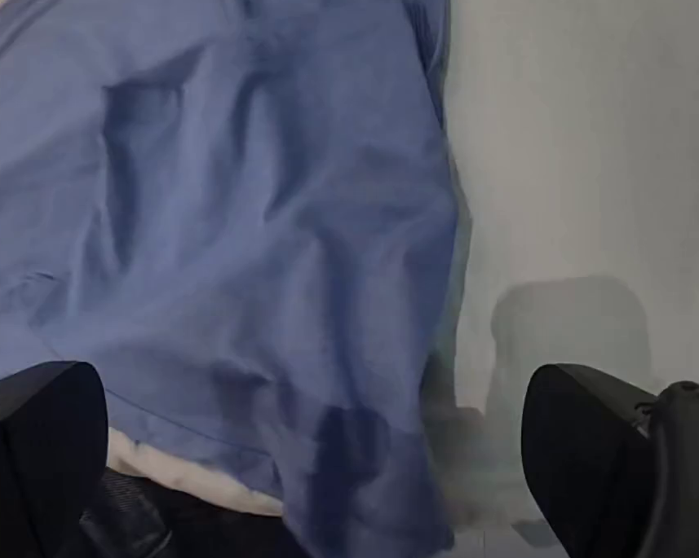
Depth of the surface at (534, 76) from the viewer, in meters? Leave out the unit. 0.177
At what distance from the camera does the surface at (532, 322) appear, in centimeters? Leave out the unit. 15.8
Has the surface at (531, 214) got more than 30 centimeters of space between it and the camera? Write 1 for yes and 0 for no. 0
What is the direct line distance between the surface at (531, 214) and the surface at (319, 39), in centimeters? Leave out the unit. 13.5
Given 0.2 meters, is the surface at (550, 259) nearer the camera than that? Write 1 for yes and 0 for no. 1
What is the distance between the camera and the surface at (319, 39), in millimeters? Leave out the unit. 209
